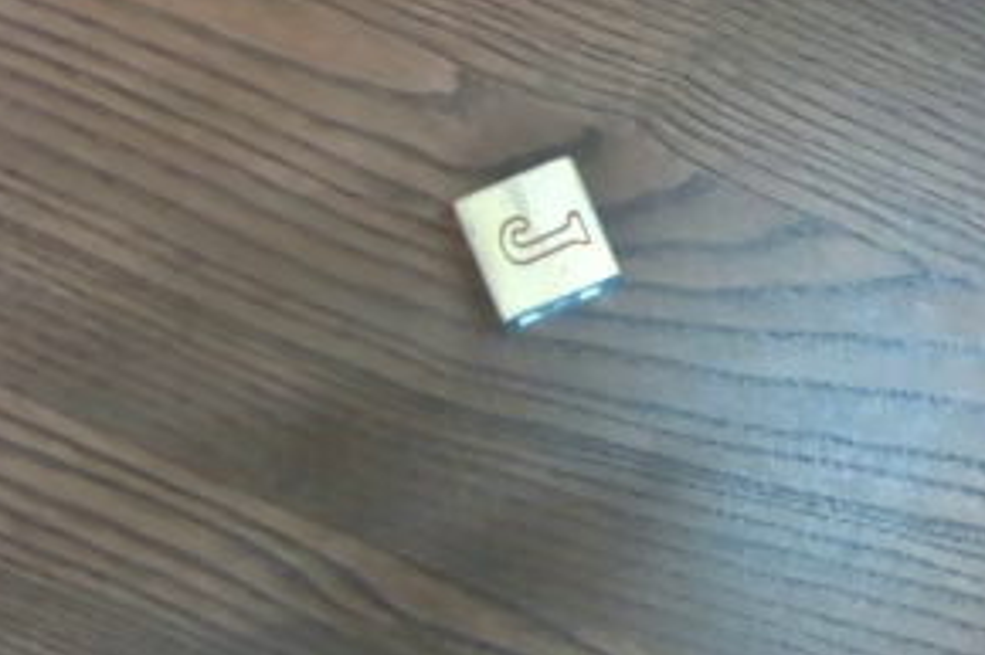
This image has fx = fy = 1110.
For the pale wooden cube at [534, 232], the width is 1 in.
